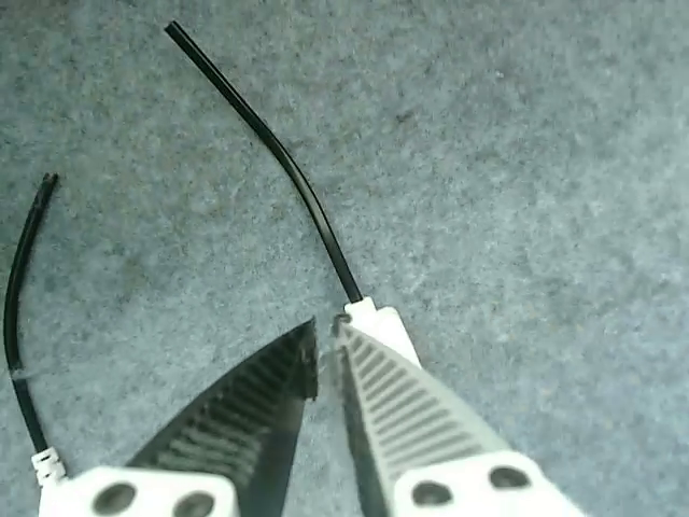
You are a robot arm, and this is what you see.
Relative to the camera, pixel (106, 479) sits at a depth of 73 millimeters.
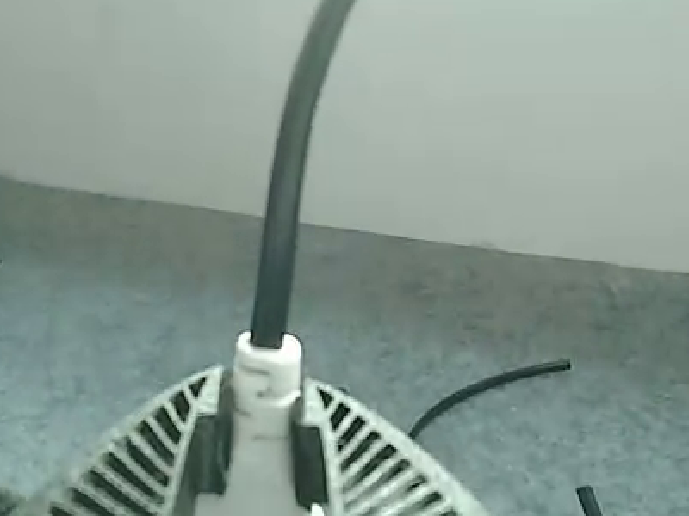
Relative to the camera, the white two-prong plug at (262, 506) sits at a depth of 119 millimeters.
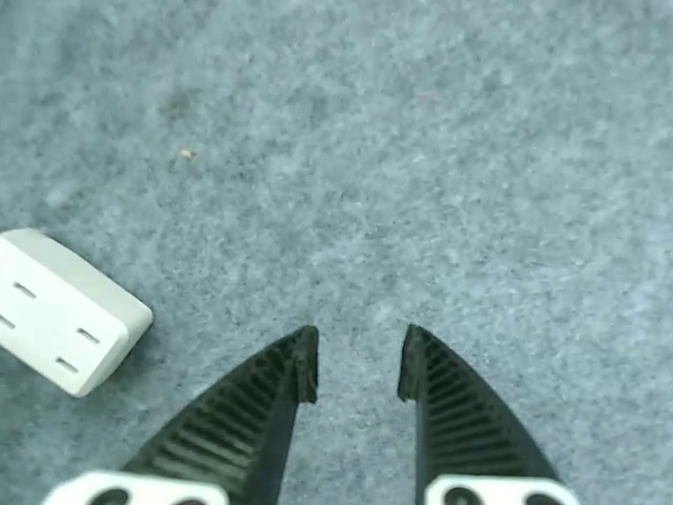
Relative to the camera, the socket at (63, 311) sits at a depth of 137 millimeters.
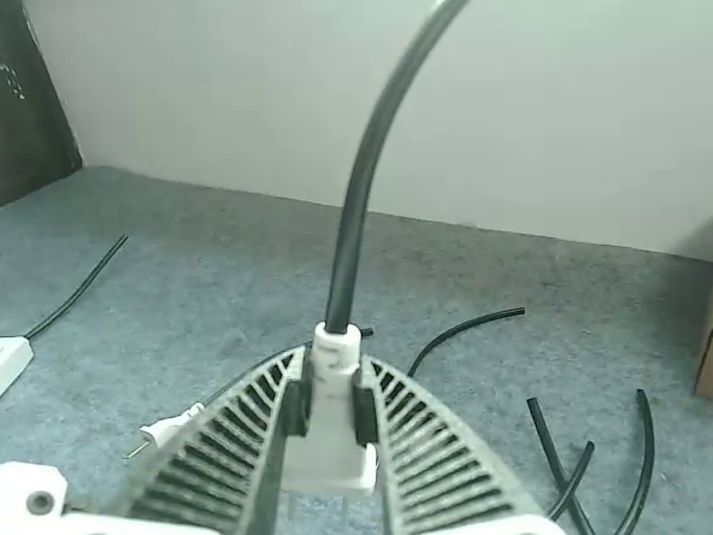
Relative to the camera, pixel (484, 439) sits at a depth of 298 millimeters.
